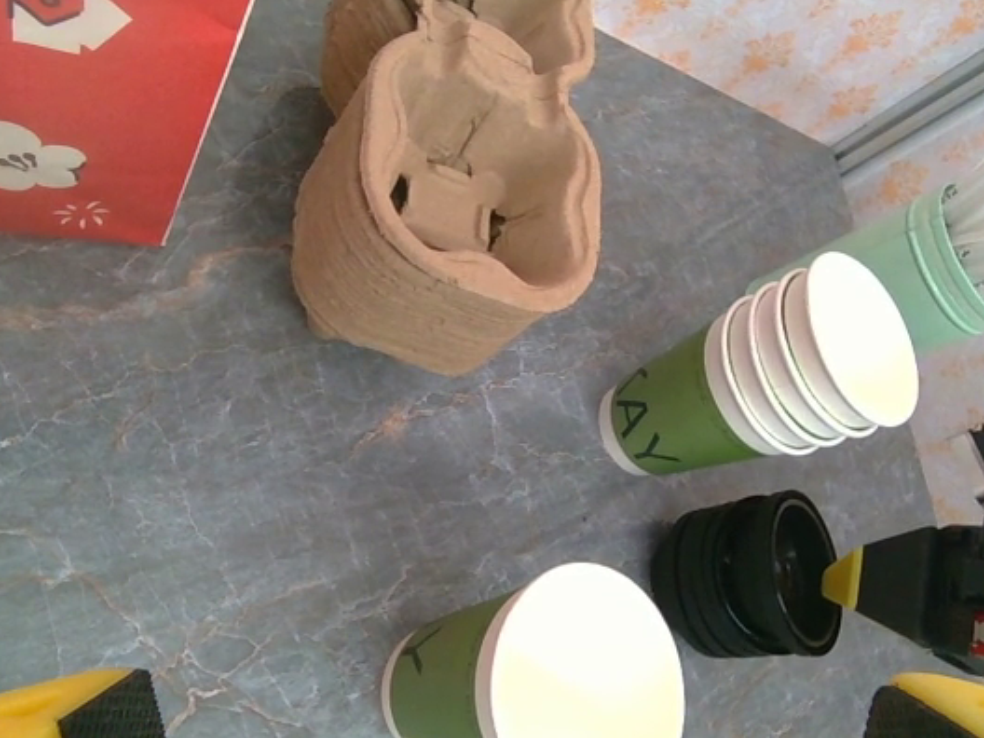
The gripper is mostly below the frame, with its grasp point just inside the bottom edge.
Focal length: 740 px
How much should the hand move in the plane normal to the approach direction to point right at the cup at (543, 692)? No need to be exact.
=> It's 1 centimeter to the right and 12 centimeters down in the gripper's frame.
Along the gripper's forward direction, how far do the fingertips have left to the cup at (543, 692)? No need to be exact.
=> About 12 centimeters.
